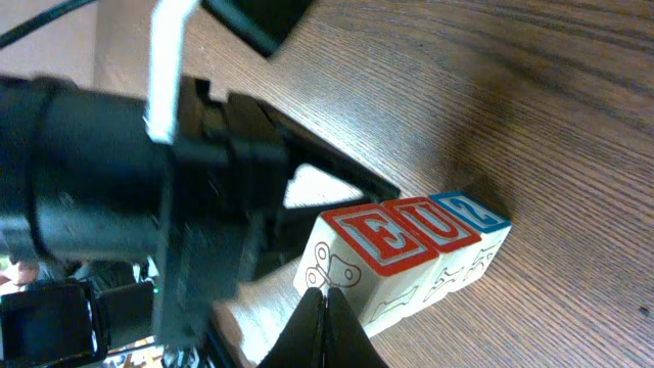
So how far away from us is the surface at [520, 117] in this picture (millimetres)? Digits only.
144
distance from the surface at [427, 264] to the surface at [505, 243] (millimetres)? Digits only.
67
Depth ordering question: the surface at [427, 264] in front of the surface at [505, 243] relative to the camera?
Yes
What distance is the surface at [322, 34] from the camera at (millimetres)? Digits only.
225
